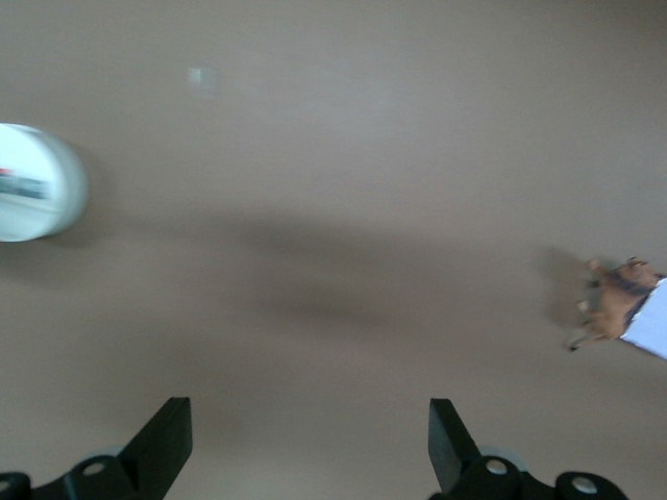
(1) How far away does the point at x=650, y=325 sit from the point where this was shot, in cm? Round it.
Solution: 46
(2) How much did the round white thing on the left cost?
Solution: I can't tell its price from the photo.
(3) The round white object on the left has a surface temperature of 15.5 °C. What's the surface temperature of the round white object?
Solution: 15.5 °C
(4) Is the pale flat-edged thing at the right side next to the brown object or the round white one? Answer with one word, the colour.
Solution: Brown
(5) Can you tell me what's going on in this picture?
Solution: A robot gripper's two black fingers hover near a plain beige-grey surface, with a round white object on the left and a brown figure-like object beside a pale flat-edged thing on the right.
